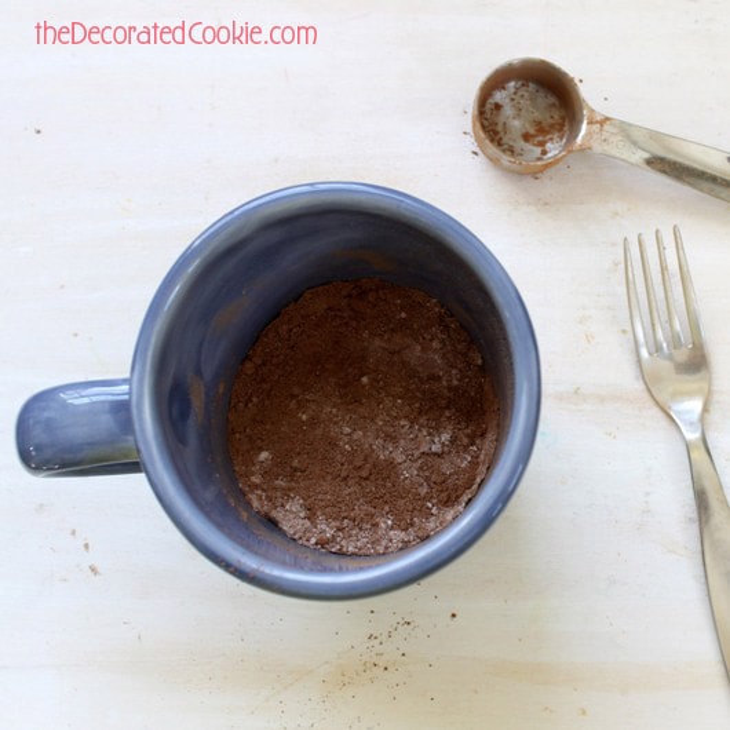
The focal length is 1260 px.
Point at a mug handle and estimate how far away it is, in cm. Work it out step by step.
Pixel: (79, 430)
Edge pixels: (15, 437), (131, 424)
Apparent size = sqrt((131 - 15)**2 + (437 - 424)**2) = 117 px
Physical size ~ 2.9 cm
Depth = focal length * physical size / apparent size = 1260 * 2.9 / 117 = 31.2 cm
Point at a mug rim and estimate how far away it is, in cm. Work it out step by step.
Pixel: (404, 558)
Edge pixels: (267, 587), (416, 199)
Apparent size = sqrt((416 - 267)**2 + (587 - 199)**2) = 416 px
Physical size ~ 9.9 cm
Depth = focal length * physical size / apparent size = 1260 * 9.9 / 416 = 30.0 cm
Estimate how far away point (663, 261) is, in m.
0.38
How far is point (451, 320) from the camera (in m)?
0.35
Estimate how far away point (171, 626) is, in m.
0.37
